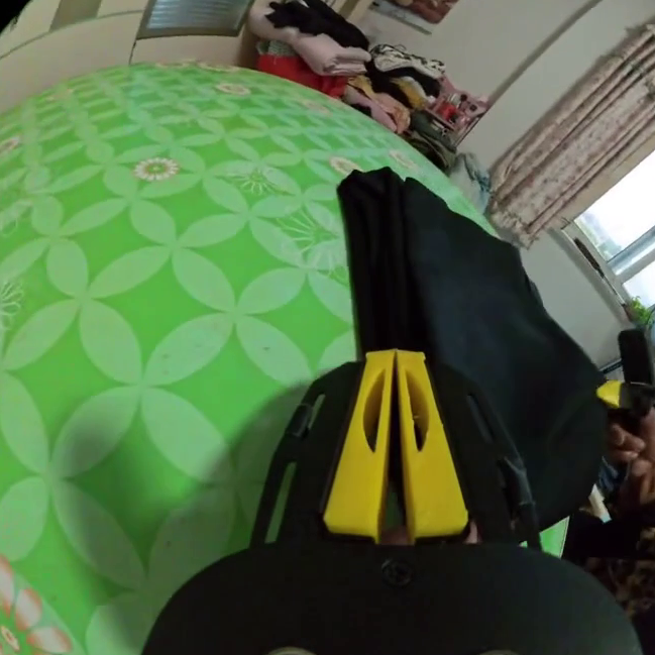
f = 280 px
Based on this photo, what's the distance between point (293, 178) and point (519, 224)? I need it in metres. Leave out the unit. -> 1.693
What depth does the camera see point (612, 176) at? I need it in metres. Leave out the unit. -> 1.060
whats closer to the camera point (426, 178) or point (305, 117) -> point (305, 117)
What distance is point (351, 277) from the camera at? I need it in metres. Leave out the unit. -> 0.246
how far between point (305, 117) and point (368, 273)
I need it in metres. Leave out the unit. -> 0.389
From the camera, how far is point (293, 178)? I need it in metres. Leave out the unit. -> 0.300
